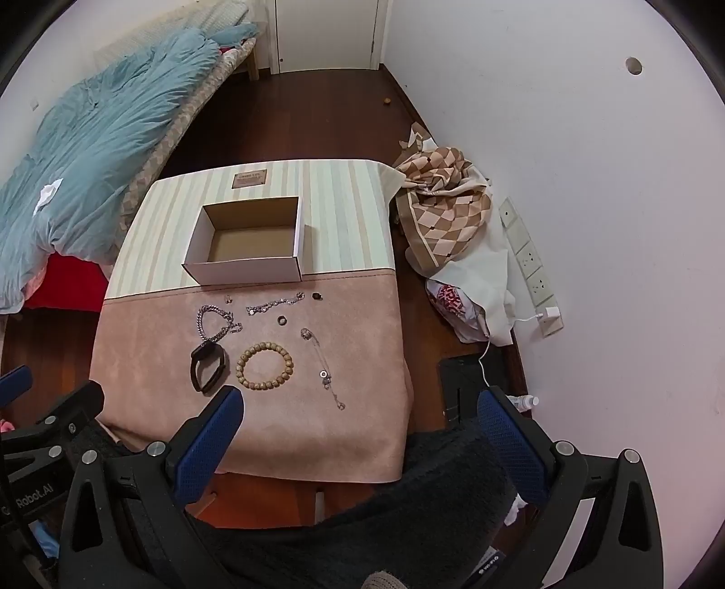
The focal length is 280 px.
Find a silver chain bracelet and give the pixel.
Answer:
[213,323]

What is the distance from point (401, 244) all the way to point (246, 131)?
1169 millimetres

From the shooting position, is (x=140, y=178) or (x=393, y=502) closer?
(x=393, y=502)

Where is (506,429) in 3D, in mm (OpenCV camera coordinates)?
(51, 42, 81)

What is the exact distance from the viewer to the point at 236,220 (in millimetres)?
445

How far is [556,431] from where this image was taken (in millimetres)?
593

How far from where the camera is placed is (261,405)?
35.4cm

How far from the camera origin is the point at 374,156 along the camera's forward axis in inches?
48.85

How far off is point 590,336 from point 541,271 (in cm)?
24.4

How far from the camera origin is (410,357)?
33.47 inches

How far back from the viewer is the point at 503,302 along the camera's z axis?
72.1 centimetres

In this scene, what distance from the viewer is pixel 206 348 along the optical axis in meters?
0.368

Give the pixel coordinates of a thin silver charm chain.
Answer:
[275,304]

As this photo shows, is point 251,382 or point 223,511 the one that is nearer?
point 251,382

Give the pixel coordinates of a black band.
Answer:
(206, 368)

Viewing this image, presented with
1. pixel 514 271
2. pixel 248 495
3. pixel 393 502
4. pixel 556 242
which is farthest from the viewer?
pixel 514 271

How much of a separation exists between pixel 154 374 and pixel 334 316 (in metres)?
0.313

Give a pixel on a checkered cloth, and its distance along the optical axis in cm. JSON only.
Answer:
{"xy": [449, 200], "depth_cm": 83.6}

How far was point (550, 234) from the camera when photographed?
23.67 inches

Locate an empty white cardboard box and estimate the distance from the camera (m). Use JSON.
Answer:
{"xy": [244, 268], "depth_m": 0.383}

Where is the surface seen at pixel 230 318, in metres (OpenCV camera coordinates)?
(-0.200, 0.015, 0.398)

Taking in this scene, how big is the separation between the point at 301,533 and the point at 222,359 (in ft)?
0.915

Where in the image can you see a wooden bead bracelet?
[265,365]
